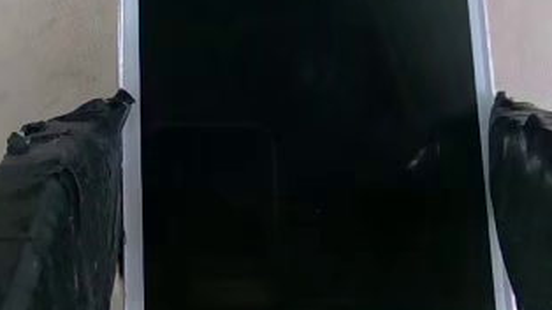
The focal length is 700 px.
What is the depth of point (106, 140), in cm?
8.9
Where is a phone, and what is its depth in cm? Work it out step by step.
Pixel: (305, 59)
Opposite edges: (117, 63), (488, 51)
Size in the image = √((488 − 117)² + (63 − 51)²) = 371 px
True size ≈ 5.4 cm
Depth = focal length × true size ÷ size in the image = 700 × 5.4 ÷ 371 = 10.2 cm
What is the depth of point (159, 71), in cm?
9.9
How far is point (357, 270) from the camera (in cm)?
9.5
